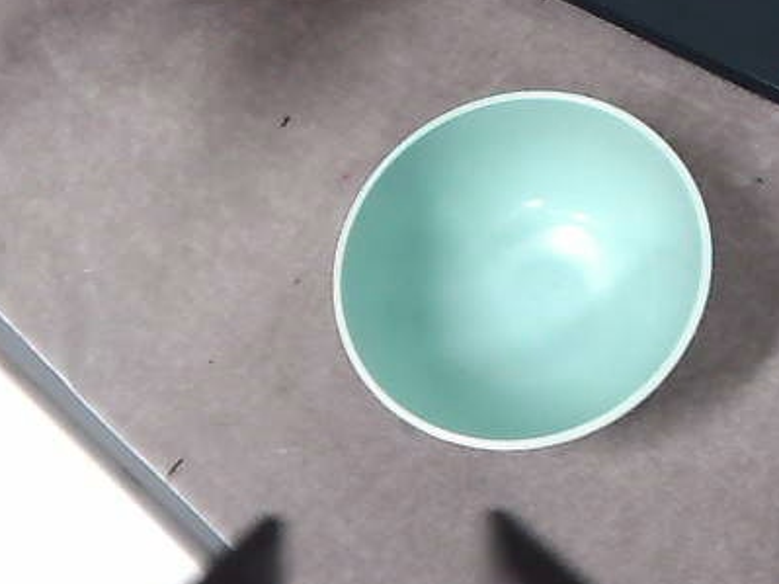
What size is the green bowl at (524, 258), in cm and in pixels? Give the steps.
Physical size ≈ 12.2 cm
Opposite edges: (334, 270), (709, 270)
Apparent size = 709 - 334 = 375 px
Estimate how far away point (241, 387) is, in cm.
36.5
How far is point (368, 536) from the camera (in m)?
0.329
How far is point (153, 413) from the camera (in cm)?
37.6
